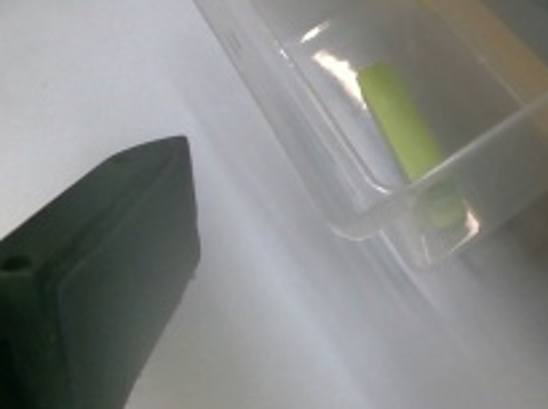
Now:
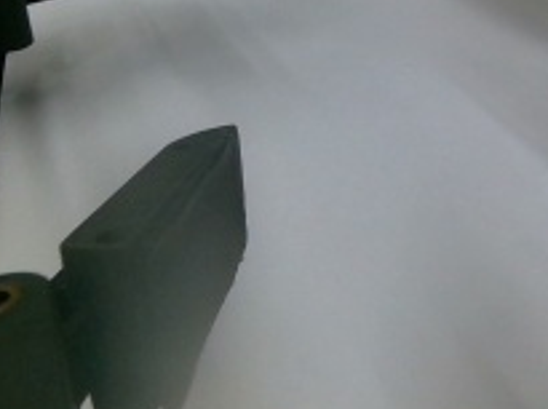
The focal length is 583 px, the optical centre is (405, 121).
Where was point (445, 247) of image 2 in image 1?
hidden
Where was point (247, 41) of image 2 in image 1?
out of view
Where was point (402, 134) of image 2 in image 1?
hidden
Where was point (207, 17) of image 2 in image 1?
out of view
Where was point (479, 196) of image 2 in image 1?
hidden
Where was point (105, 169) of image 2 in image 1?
out of view
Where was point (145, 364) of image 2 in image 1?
on the gripper
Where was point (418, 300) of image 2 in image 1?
hidden
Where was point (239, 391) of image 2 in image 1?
out of view
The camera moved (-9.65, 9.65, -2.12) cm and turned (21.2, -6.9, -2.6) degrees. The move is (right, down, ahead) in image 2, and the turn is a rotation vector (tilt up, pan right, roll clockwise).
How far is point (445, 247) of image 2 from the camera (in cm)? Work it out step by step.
Same point in image 1: hidden, so can't triangulate
Depth by eye ~ 20.0 cm
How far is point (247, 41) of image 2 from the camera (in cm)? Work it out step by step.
Same point in image 1: out of view, so can't triangulate
Depth by eye ~ 33.1 cm
